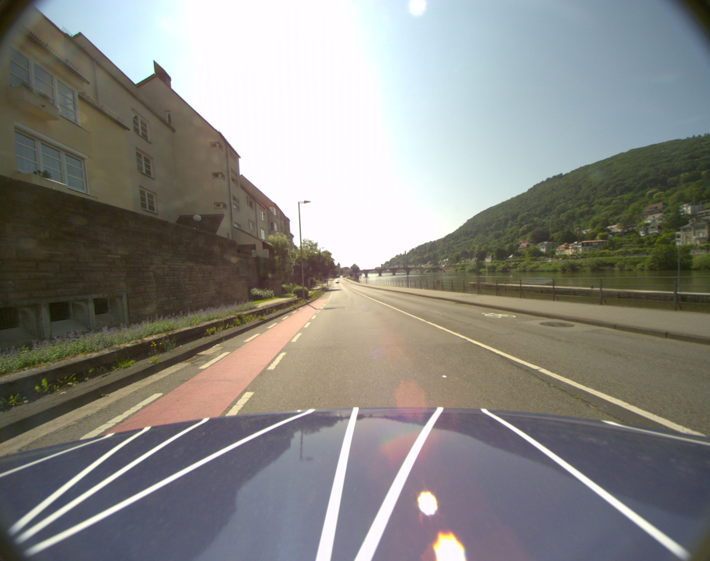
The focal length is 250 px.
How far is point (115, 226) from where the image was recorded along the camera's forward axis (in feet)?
26.2

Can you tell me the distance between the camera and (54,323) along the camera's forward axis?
258 inches

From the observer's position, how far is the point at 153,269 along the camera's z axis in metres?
9.46

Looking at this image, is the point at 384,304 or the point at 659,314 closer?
the point at 659,314

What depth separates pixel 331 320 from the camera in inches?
417

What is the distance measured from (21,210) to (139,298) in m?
3.75

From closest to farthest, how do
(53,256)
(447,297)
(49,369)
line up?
(49,369)
(53,256)
(447,297)

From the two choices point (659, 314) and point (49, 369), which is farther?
point (659, 314)

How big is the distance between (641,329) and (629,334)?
1.29 ft

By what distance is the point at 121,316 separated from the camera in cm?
811

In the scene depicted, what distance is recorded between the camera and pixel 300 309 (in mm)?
15095

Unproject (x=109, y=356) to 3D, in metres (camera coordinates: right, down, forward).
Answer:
(-4.44, 1.31, 4.49)

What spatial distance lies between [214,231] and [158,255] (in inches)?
481

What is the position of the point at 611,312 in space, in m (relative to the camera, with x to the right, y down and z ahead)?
(8.87, 1.01, 8.67)

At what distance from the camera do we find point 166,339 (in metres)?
5.57

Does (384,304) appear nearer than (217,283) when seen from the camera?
No

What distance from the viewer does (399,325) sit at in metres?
8.84

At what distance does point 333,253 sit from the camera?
170ft

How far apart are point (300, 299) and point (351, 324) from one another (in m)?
10.2

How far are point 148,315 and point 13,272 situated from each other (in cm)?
384

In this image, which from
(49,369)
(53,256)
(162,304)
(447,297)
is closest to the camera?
(49,369)

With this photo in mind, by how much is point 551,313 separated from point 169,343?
12.1 m

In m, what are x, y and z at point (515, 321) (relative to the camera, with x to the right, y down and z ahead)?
(5.85, 1.40, 9.15)
